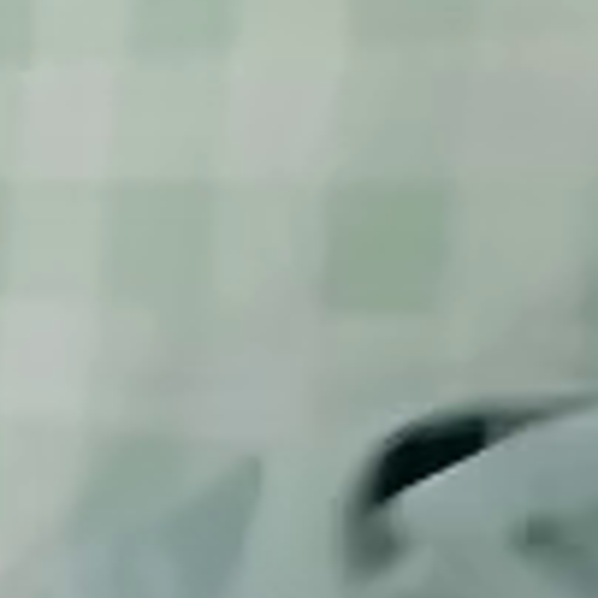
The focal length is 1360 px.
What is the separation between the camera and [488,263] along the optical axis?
38.6 centimetres

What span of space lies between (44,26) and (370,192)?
0.452 ft

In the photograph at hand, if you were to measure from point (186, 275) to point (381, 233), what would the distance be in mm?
67

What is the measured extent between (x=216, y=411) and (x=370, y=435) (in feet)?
0.18

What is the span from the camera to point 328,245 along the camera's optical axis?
1.342 ft

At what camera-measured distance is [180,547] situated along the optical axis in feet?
1.34

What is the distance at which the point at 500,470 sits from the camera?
34.8cm

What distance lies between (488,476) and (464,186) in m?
0.09

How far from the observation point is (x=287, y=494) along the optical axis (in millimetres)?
393

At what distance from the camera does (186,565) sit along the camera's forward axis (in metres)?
0.41

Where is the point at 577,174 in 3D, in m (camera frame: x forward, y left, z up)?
(0.378, -0.076, 0.034)

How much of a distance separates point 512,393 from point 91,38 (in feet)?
0.62

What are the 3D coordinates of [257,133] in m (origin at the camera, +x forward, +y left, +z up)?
(0.425, 0.013, 0.051)

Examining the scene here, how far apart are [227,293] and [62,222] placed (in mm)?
69

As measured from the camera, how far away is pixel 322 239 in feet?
1.35

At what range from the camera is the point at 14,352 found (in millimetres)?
457

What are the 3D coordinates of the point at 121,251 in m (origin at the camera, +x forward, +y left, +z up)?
(0.442, 0.058, 0.015)

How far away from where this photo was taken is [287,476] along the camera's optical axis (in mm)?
399
